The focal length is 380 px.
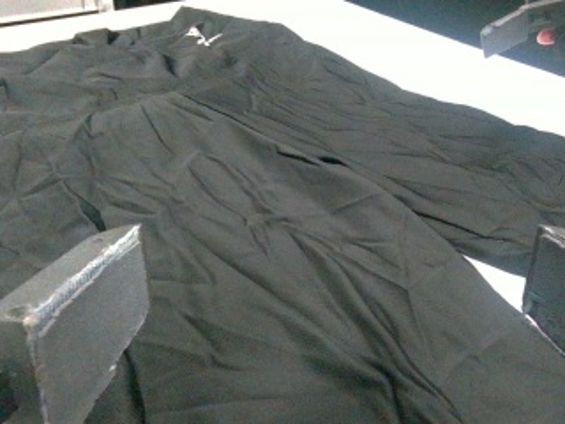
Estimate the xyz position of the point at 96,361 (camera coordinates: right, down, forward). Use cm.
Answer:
(-3.5, 2.8, 7.3)

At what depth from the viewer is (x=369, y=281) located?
18.2 centimetres

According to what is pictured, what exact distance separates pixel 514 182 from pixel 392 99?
12.7 centimetres

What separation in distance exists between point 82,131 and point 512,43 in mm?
337

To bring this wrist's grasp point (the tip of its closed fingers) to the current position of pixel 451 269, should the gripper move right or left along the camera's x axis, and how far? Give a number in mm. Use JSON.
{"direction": "right", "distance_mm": 70}

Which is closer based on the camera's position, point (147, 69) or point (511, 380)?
point (511, 380)

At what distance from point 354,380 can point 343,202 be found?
0.334 ft

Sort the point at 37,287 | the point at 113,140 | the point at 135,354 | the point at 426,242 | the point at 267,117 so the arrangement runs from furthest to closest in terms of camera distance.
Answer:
the point at 267,117 > the point at 113,140 > the point at 426,242 > the point at 135,354 > the point at 37,287

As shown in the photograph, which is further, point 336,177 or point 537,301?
point 336,177

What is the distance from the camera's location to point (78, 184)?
21.3 centimetres

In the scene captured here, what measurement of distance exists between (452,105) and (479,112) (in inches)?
0.95

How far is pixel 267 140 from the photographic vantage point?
0.255 meters

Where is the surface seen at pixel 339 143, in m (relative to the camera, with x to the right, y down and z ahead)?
(0.042, -0.049, 0.276)

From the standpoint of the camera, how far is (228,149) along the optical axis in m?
0.250

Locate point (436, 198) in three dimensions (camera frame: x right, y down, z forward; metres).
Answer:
(0.099, -0.008, 0.239)

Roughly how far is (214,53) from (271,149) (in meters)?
0.154

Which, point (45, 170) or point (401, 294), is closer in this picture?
point (401, 294)

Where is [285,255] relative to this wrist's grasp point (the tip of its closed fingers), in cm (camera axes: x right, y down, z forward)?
(-1.4, 1.4, 8.0)

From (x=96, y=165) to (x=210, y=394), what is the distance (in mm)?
150

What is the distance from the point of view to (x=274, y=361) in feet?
0.497

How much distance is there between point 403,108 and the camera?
1.075 feet

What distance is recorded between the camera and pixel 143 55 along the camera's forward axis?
33.3 centimetres

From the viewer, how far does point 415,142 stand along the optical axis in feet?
0.948

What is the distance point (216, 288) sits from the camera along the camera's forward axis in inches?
6.88

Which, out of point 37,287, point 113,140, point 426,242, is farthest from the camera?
point 113,140

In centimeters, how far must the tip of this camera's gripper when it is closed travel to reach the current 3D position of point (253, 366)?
6.9

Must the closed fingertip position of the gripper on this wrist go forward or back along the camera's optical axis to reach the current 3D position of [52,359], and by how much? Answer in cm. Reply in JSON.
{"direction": "back", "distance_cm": 5.1}
